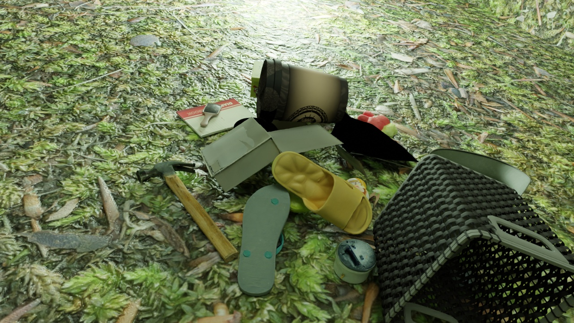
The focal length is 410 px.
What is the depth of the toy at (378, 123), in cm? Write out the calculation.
Endpoints: (359, 114), (396, 134)
Real size ≈ 13.3 cm
Size in the image = √((396 − 359)² + (134 − 114)²) = 42 px
Distance = focal length × real size / size in the image = 410 × 13.3 / 42 = 129.8 cm
